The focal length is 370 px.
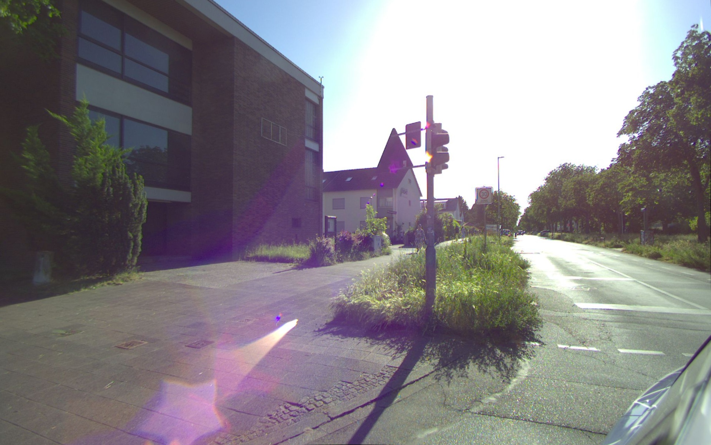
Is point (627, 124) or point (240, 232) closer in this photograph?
point (240, 232)

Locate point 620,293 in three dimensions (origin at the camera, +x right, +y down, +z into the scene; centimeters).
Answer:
(615, 165, 839)

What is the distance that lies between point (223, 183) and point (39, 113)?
251 inches

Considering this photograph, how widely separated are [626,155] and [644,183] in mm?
8563

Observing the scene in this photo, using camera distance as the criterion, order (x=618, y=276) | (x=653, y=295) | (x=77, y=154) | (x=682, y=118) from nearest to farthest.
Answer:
1. (x=653, y=295)
2. (x=77, y=154)
3. (x=618, y=276)
4. (x=682, y=118)

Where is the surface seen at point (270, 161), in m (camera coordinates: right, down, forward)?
(-3.95, -2.70, 18.18)

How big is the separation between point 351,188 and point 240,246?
29103 millimetres

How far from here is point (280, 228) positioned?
61.9 ft

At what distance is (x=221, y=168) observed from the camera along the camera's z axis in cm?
1600

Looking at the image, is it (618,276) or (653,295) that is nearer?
(653,295)

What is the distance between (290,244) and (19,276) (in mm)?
10262

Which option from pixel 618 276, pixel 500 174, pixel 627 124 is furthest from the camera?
pixel 500 174

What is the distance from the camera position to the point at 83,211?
9.36 metres

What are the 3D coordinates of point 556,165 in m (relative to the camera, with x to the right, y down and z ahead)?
(38.33, -9.38, 68.39)

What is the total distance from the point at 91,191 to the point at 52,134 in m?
3.97

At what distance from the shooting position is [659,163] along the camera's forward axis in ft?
68.5

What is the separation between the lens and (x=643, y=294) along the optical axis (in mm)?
8231

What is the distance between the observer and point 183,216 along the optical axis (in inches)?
639

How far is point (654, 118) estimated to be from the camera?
22.1 meters

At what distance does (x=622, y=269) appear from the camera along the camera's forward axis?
42.7ft

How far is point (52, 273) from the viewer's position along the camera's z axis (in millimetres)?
10179

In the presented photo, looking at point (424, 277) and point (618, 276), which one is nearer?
point (424, 277)

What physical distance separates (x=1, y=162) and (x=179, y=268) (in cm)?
698
